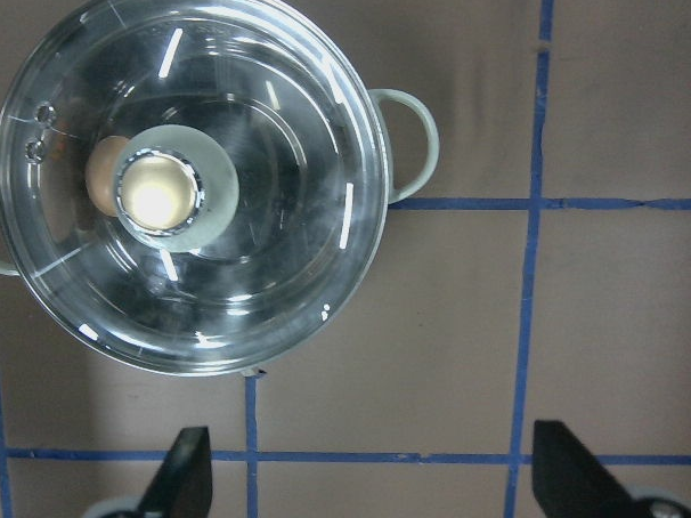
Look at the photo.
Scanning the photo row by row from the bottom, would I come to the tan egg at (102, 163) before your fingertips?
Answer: No.
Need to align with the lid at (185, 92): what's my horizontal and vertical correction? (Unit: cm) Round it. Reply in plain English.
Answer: Shift it 12cm left and 14cm up.
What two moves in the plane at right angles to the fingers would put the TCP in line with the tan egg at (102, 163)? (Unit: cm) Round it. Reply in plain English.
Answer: 17cm left and 9cm up to line up with the tan egg at (102, 163).
